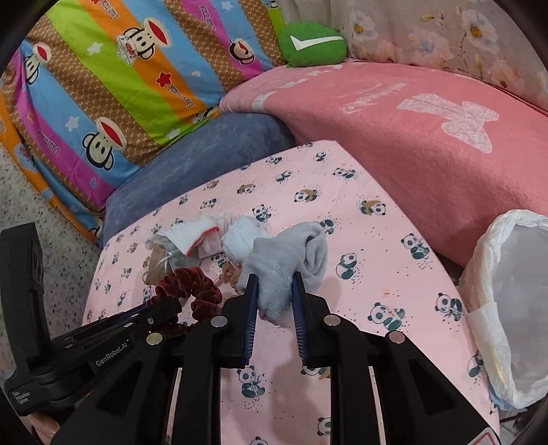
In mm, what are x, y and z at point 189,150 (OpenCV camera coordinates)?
(-305, -285, 675)

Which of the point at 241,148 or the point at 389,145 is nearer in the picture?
the point at 389,145

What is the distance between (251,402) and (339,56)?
124.6 centimetres

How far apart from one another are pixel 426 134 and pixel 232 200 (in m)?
0.35

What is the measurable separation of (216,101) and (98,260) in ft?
2.84

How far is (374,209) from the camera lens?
0.826ft

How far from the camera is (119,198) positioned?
2.032 feet

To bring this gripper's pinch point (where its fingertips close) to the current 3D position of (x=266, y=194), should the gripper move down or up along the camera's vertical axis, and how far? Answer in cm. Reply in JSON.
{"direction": "up", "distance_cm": 9.4}

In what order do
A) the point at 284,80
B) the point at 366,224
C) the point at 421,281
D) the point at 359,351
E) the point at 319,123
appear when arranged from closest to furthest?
the point at 359,351, the point at 421,281, the point at 366,224, the point at 319,123, the point at 284,80

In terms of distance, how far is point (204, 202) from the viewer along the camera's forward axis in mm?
383

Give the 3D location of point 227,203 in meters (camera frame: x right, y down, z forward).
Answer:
(-0.081, -0.046, 0.355)

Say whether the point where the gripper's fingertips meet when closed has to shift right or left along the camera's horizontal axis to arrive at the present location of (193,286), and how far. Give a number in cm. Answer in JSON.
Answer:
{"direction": "left", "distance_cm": 7.6}

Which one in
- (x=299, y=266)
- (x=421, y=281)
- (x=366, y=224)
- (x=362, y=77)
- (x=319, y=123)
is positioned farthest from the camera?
(x=362, y=77)

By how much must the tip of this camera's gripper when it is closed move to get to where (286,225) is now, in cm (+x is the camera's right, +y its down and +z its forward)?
(1.4, -4.3, 15.3)

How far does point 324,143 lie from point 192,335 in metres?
0.41

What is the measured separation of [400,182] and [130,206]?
2.271ft

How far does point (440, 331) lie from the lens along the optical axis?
0.447 feet

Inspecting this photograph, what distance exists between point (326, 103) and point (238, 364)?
19.98 inches

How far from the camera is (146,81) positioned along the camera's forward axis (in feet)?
1.82

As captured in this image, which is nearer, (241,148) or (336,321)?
(336,321)

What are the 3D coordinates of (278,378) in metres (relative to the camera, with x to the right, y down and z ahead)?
(0.003, 0.138, 0.165)

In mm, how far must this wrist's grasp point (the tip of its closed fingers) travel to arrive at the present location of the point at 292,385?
110

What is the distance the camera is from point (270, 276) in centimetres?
12.2

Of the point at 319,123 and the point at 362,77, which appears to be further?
the point at 362,77

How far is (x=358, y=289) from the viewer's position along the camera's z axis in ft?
0.65

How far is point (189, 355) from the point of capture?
0.192ft

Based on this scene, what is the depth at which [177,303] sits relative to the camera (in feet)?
0.53
